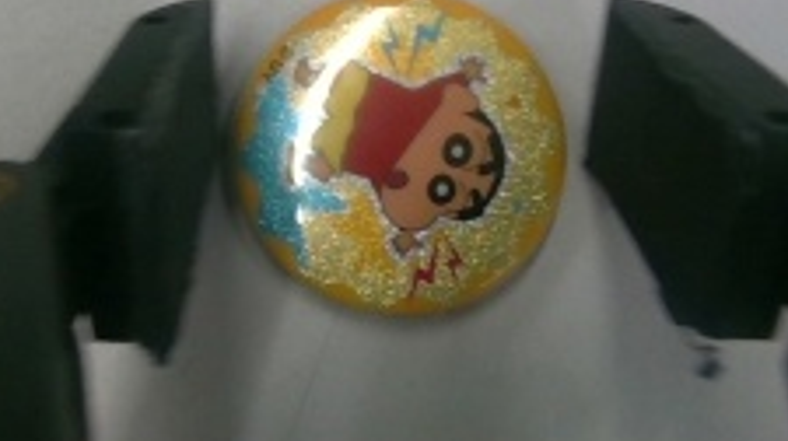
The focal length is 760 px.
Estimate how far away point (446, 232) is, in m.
0.097
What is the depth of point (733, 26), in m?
0.110
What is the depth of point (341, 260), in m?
0.097
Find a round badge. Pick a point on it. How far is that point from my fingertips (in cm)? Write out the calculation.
Where the fingertips would meet: pixel (390, 96), depth ≈ 10.8 cm
Round badge: pixel (401, 155), depth ≈ 9.9 cm
Ahead = object depth - fingertip depth = 9.9 - 10.8 = -0.9 cm
Right of the fingertips ≈ 0.1 cm
Down from the fingertips ≈ 0.8 cm
Total distance = sqrt(ahead^2 + right^2 + down^2) = sqrt((-0.9)^2 + 0.1^2 + 0.8^2) = 1.2 cm
